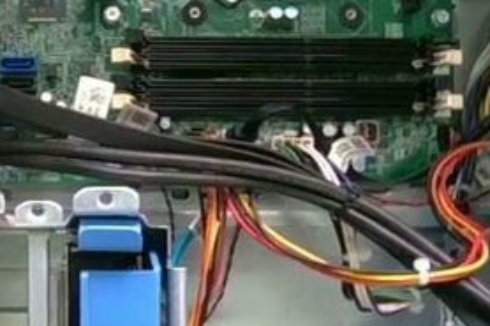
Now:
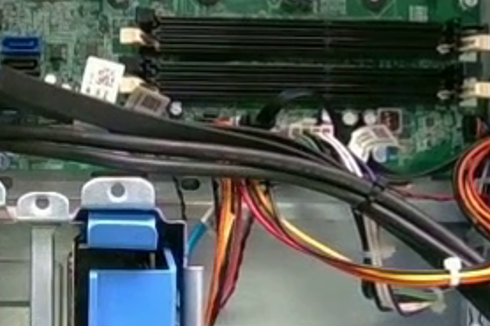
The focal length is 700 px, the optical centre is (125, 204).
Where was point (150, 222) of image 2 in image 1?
[136, 227]
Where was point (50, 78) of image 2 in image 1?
[45, 96]
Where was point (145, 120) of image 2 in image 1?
[135, 135]
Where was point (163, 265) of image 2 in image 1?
[148, 266]
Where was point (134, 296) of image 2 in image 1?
[122, 295]
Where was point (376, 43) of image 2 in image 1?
[353, 58]
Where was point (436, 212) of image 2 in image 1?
[413, 217]
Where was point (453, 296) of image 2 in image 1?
[429, 297]
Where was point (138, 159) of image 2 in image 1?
[129, 171]
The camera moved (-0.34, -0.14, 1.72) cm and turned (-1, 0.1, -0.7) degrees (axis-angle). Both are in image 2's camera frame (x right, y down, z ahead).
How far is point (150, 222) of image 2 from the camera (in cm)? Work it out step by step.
Same point in image 1: (136, 227)
Lens distortion: small
With the camera's turn undone = (136, 227) rotated by (1, -0.1, 0.7) degrees = (135, 215)
Shift in x = 135 − 150 = -15 px
Pixels from centre = 135 − 125 = 10 px
Depth = (focal length × move right − pixels from centre × move ahead) ÷ shift = (700 × (-0.34) − 10 × 1.72) ÷ (-15) = (-238 − 17.2) ÷ (-15) = -255.2 ÷ (-15) = 17.0 cm
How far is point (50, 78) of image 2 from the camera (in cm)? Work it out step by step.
Same point in image 1: (45, 96)
Lens distortion: small
With the camera's turn undone = (45, 96) rotated by (1, -0.1, 0.7) degrees = (45, 82)
Shift in x = 45 − 50 = -5 px, too small to triangulate
Estimated depth ≈ 30.1 cm
